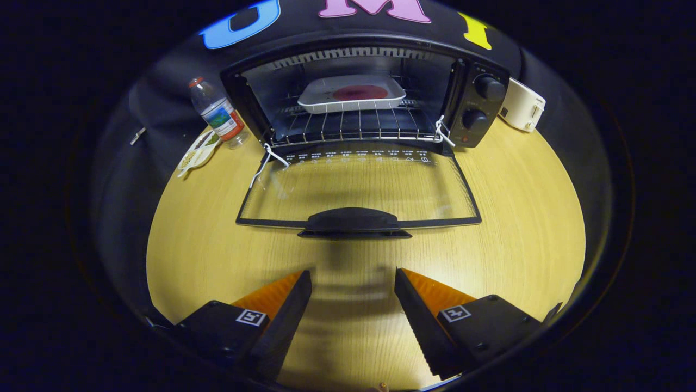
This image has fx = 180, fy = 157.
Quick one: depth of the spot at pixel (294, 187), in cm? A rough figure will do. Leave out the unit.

23

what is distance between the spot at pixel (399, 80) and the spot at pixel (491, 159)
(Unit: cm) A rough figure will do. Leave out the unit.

24

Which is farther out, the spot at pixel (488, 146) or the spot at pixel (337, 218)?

spot at pixel (488, 146)

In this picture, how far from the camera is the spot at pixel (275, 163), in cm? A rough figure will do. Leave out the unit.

25

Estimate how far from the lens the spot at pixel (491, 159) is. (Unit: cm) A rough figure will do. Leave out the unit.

23

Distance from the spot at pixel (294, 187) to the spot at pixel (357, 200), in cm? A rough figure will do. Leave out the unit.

9

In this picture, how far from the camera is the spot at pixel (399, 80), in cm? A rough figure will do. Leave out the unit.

26

